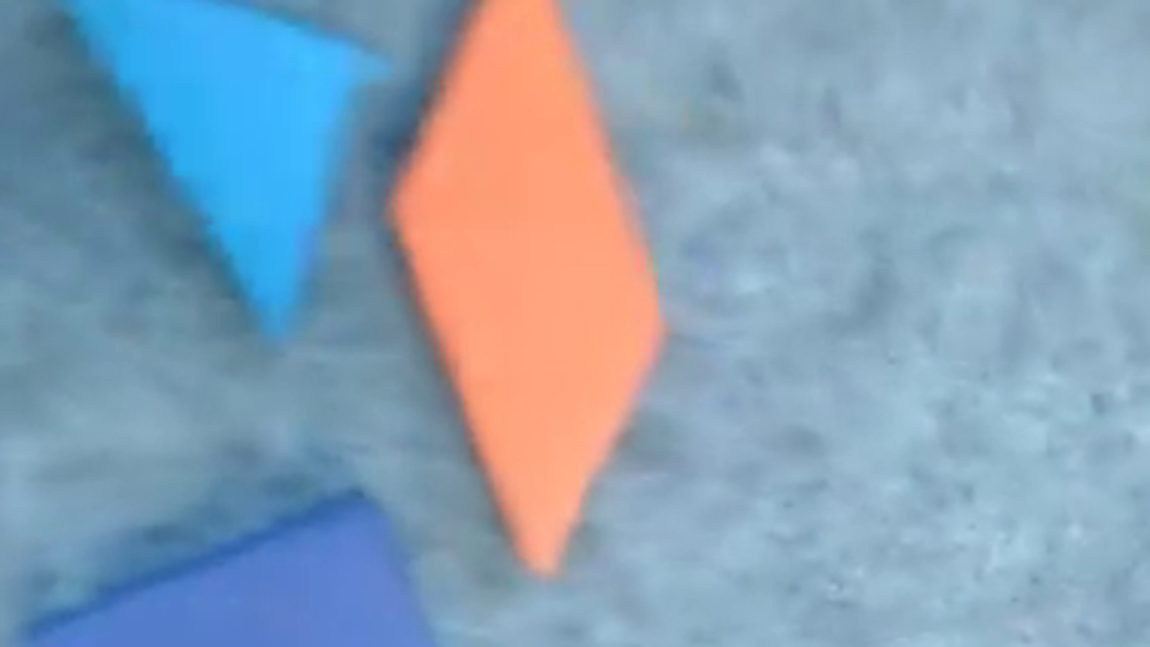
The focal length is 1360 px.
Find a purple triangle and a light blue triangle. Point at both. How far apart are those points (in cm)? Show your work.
Purple triangle: at (253, 633), depth: about 16.8 cm
Light blue triangle: at (238, 89), depth: about 15.3 cm
Gap in the image plane: about 6.3 cm
Depth gap = 16.8 - 15.3 = 1.5 cm
Total distance = sqrt(gap in the image plane^2 + depth gap^2) = sqrt(6.3^2 + 1.5^2) = 6.5 cm
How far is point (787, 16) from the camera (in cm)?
16.4
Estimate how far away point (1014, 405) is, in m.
0.18
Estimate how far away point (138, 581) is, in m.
0.17
